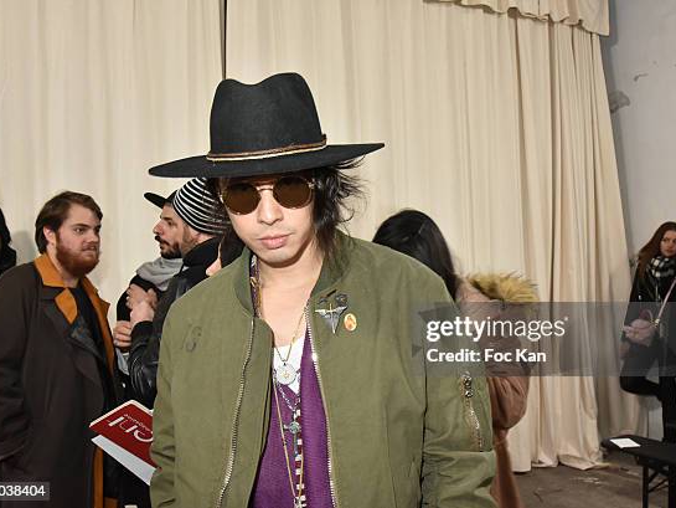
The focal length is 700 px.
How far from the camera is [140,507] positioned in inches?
95.0

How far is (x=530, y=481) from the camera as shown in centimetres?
459

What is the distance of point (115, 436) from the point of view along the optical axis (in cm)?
185

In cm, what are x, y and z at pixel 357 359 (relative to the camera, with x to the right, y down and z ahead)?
(3, 18, 118)

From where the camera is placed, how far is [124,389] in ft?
9.59

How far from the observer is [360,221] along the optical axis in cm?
437

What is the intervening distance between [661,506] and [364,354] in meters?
3.45

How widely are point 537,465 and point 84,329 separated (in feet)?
11.7

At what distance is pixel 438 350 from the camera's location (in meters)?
1.18

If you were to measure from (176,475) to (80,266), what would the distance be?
1.70 meters

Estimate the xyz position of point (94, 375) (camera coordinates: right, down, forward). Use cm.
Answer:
(-90, 45, 259)

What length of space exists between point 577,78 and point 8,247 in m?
4.13

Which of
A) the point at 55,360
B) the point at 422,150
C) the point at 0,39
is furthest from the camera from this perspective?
the point at 422,150

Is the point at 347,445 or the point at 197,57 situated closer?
the point at 347,445

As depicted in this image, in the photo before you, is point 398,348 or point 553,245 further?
point 553,245

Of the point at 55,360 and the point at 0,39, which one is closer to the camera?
the point at 55,360

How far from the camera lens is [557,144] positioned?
5.15 meters

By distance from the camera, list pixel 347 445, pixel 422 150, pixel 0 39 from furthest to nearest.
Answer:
pixel 422 150 → pixel 0 39 → pixel 347 445

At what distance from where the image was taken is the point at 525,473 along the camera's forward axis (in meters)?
4.77

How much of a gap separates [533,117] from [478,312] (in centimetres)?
353

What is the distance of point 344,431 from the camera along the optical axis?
1158 mm

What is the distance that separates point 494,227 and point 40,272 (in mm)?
3213

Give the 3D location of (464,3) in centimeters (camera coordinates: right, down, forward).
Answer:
(87, -173, 481)
